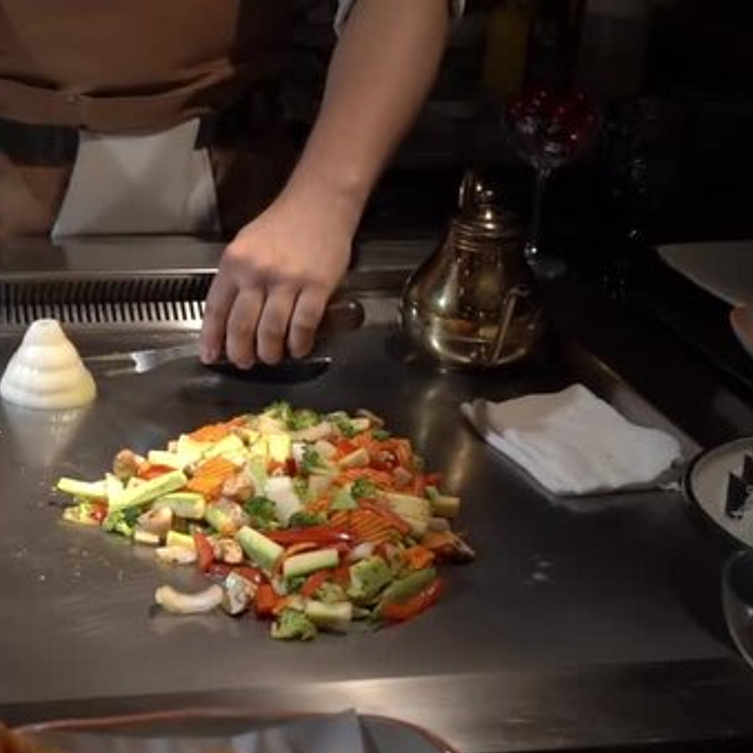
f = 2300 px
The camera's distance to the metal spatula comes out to 1.93 meters.
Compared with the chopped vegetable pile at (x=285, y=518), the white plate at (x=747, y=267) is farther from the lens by 0.43 meters.
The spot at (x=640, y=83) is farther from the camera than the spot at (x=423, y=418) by 0.70 meters.
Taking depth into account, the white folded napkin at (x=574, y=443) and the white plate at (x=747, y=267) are 0.41 meters apart.
